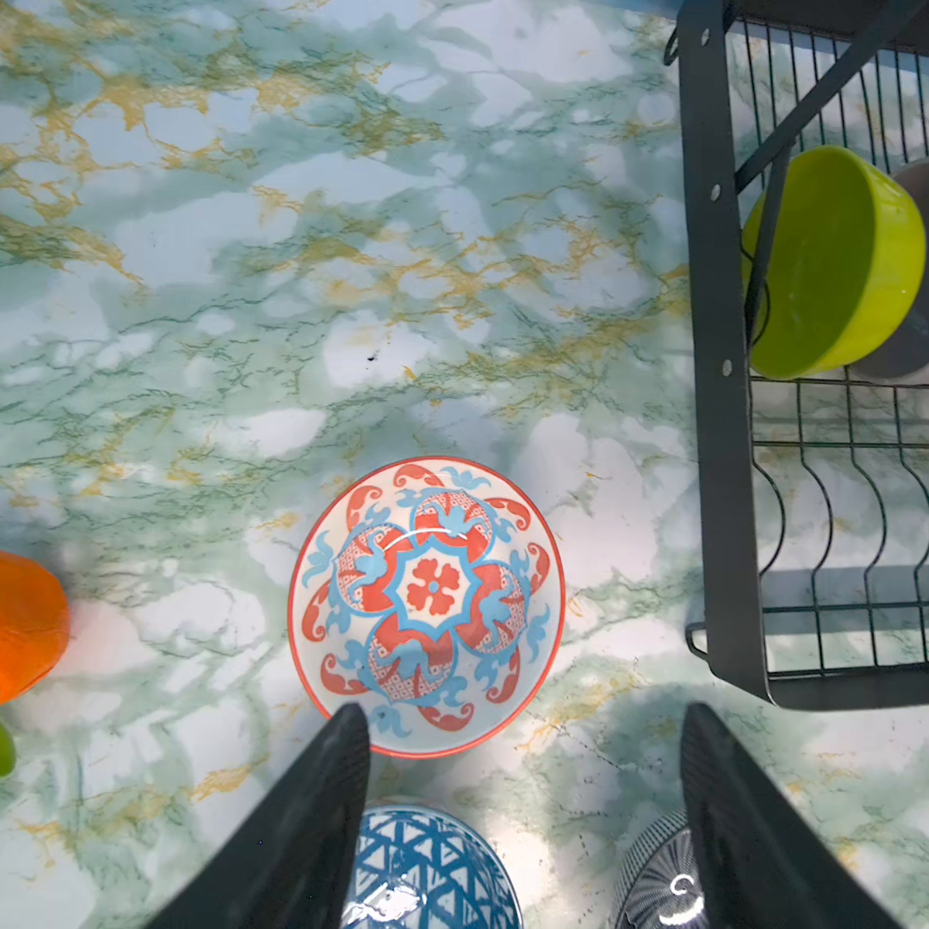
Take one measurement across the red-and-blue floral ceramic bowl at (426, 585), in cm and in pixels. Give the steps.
True span ~ 12.3 cm
Edge pixels: (316, 525), (539, 686)
Apparent span = sqrt((539 - 316)**2 + (686 - 525)**2) = 275 px
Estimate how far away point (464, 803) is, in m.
0.277
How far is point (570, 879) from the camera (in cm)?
28.0
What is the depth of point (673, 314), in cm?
34.2
